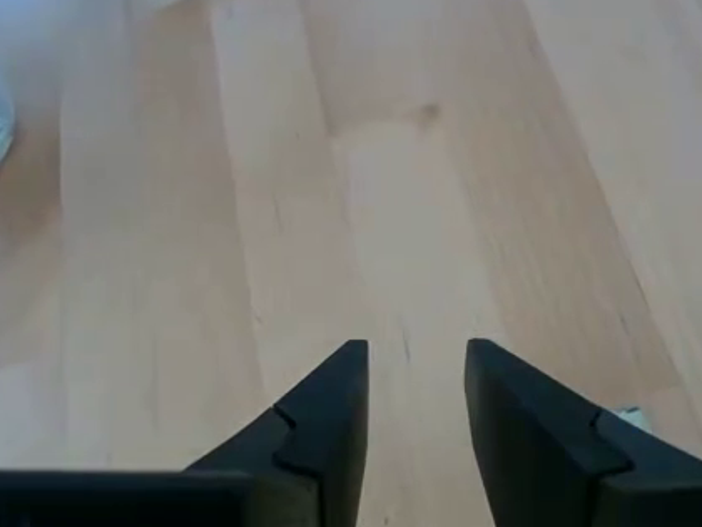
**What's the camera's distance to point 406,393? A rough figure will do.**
Somewhere near 8 inches.

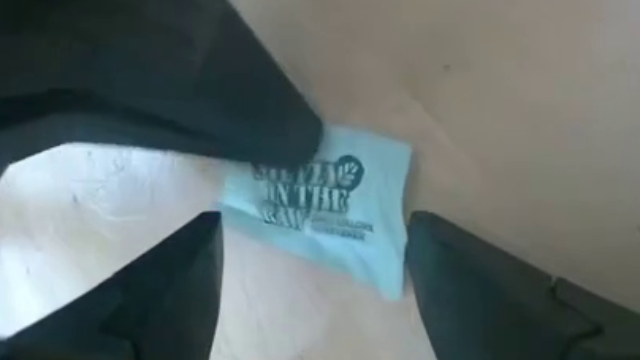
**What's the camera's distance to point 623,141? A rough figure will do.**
Somewhere near 3 inches.

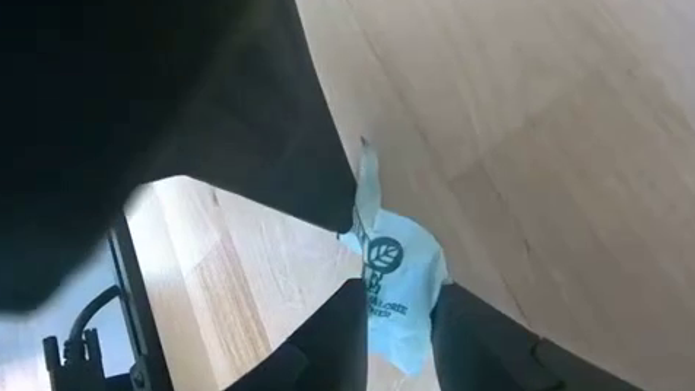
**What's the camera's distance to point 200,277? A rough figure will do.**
Somewhere near 8 inches.

